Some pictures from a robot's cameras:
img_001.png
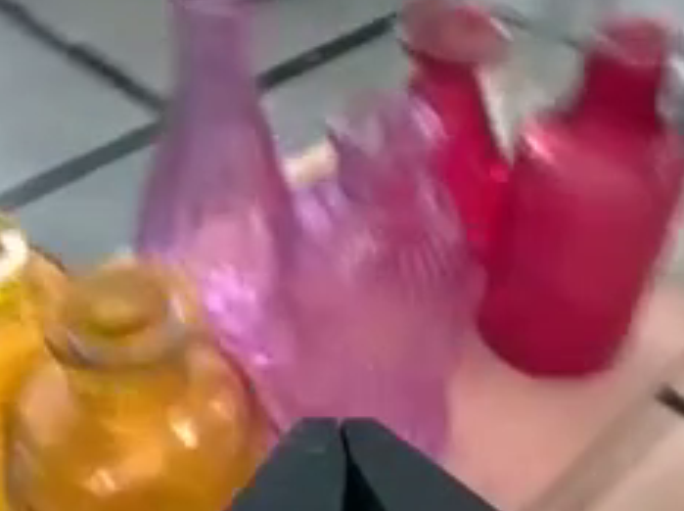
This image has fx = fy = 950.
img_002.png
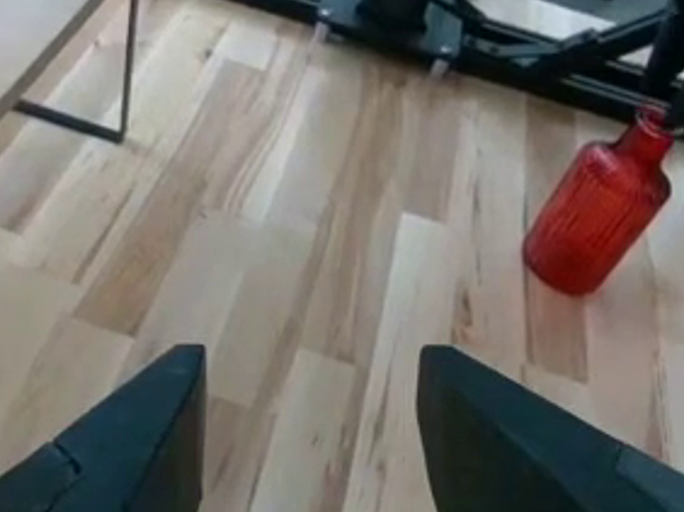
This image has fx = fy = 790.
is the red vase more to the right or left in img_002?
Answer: right
